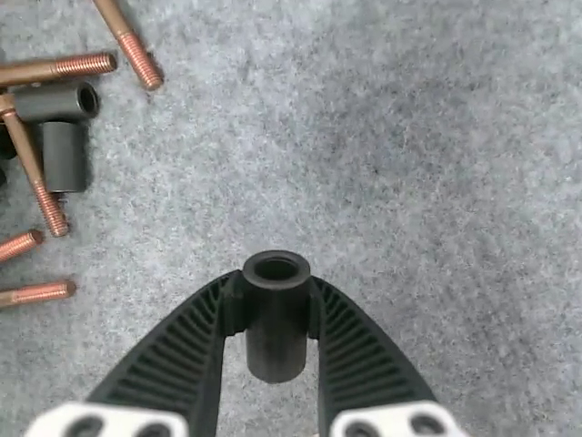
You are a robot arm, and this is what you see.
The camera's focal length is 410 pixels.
Against the black cylindrical metal sleeve located at (271,325), in depth from the camera, the copper-coloured bolt located at (150,79) is farther.
In image terms, the vertical direction the copper-coloured bolt located at (150,79) must move to reach the black cylindrical metal sleeve located at (271,325) is down.
Which way the copper-coloured bolt located at (150,79) moves to reach the black cylindrical metal sleeve located at (271,325), left or right in the image: right.
